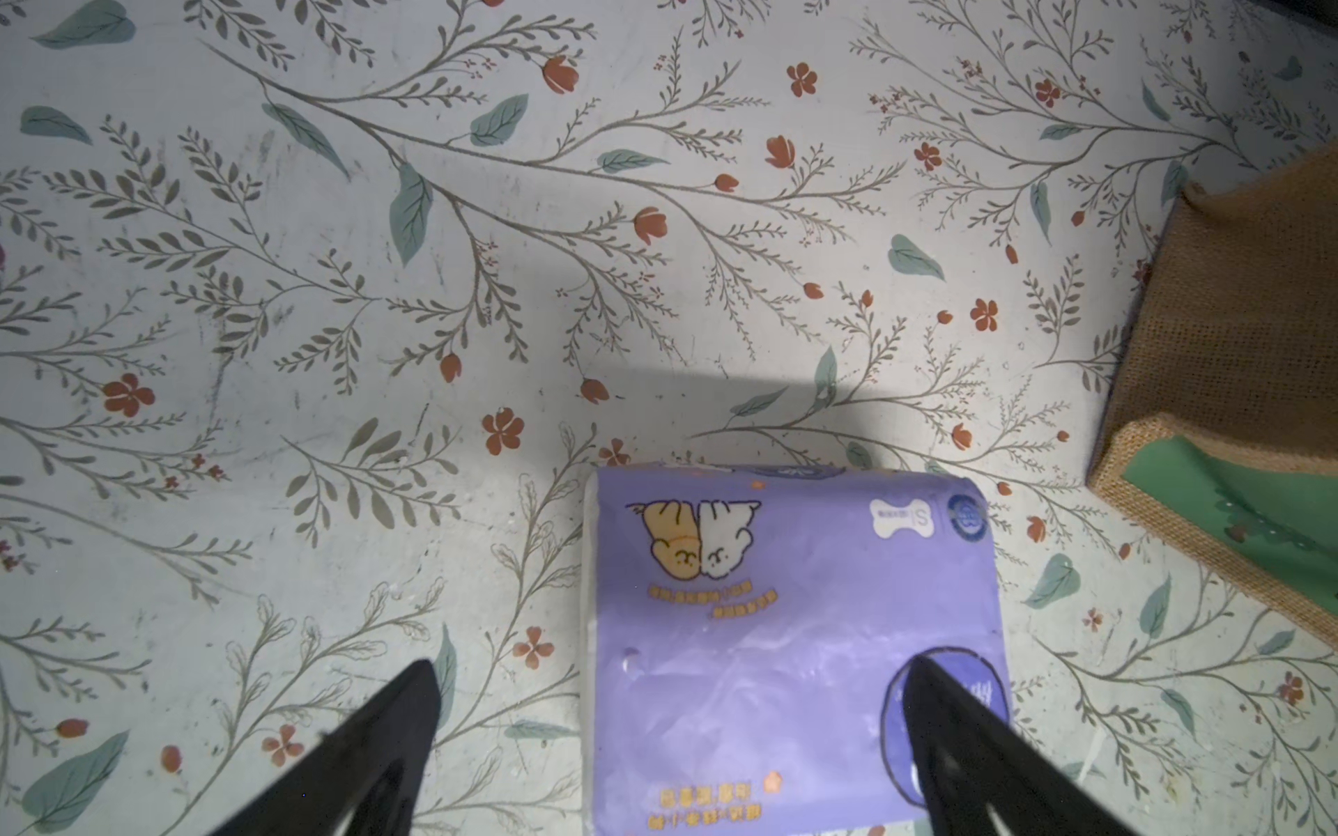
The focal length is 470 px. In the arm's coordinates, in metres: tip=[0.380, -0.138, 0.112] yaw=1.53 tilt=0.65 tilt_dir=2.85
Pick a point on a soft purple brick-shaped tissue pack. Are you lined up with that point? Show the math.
Soft purple brick-shaped tissue pack: at (769, 584)
Going straight down, the gripper lands at: (644, 632)
Gap right in the image ~ 0.037 m
Gap up in the image ~ 0.012 m
Image right, in the arm's axes = (cos(yaw), sin(yaw)) = (cos(1.53), sin(1.53)) = (0.041, 0.999)
Image up, in the arm's axes = (-sin(yaw), cos(yaw)) = (-0.999, 0.041)
Move = gap right * image right + gap up * image up = 0.037 * (0.041, 0.999) + 0.012 * (-0.999, 0.041) = (-0.010, 0.037) m
Target = tip + move = (0.380, -0.138) + (-0.010, 0.037) = (0.370, -0.101) m
Distance to move = sqrt((-0.010)**2 + 0.037**2) = 0.038 m
Lined up (within 0.02 m)? 0.038 >= 0.02, so no
